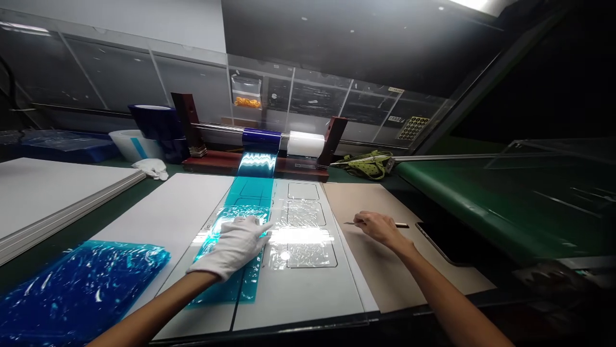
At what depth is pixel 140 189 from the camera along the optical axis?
0.458 metres

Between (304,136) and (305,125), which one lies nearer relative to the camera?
(304,136)

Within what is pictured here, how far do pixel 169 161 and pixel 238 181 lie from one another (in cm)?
34.5

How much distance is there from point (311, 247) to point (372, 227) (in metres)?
0.160

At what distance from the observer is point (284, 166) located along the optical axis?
558mm

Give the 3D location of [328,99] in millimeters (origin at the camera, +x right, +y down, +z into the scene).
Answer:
(90, -389, 592)

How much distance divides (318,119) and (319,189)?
1.471 ft

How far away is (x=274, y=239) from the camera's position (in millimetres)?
369

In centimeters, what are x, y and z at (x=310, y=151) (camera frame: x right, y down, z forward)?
(2.0, -11.1, 56.9)

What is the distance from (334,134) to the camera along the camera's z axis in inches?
21.99

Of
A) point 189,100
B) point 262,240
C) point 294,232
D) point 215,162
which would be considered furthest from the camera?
point 215,162

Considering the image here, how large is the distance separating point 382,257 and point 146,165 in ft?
2.795

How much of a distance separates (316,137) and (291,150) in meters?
0.114

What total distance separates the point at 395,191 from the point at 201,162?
2.752ft

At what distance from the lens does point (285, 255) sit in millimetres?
332

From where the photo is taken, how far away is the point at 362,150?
0.850m

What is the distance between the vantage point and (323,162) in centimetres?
62.2

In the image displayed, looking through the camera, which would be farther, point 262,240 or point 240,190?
point 240,190

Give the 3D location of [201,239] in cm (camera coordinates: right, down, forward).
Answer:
(-23.7, 19.9, 34.0)

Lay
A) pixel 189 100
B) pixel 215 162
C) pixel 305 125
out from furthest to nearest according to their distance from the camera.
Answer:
pixel 305 125 > pixel 215 162 > pixel 189 100

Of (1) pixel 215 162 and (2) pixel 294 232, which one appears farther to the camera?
(1) pixel 215 162

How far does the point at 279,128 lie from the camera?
0.675 meters

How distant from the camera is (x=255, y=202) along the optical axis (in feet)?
1.537
